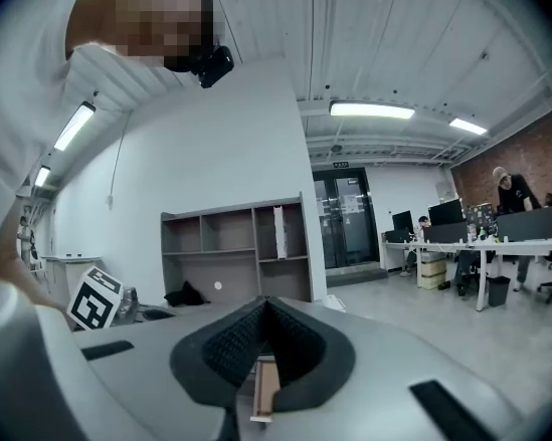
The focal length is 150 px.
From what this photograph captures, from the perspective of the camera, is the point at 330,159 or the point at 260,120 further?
the point at 330,159

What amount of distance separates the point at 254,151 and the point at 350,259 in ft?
11.179

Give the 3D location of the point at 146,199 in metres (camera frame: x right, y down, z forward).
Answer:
(-1.086, -0.186, 1.028)

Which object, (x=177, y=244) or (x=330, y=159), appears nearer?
(x=177, y=244)

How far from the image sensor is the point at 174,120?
1127 mm

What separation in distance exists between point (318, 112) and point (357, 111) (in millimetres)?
532

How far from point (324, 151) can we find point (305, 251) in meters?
3.004

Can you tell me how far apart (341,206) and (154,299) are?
384.1 centimetres

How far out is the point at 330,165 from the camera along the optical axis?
11.028 ft

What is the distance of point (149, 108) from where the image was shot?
4.075 feet

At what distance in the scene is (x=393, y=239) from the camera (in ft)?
9.122

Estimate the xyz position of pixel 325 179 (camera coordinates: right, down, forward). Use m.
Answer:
(1.256, -1.051, 3.730)

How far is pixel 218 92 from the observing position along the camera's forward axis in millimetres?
1110

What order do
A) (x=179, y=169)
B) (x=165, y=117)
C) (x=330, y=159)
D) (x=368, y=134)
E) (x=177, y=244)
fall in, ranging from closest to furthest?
1. (x=177, y=244)
2. (x=179, y=169)
3. (x=165, y=117)
4. (x=368, y=134)
5. (x=330, y=159)

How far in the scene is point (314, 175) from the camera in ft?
12.386

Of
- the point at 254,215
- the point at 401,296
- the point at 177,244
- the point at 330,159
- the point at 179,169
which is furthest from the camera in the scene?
the point at 330,159

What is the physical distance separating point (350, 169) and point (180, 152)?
3.861 m

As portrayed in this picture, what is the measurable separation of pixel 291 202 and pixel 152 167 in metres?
1.259

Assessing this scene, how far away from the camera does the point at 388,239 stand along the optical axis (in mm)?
2973

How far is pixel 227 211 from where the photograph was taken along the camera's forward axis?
81.4 centimetres

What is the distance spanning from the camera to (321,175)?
12.316ft

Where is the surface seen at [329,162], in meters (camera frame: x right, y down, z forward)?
(1.196, -1.307, 3.213)

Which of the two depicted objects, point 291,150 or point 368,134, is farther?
point 368,134
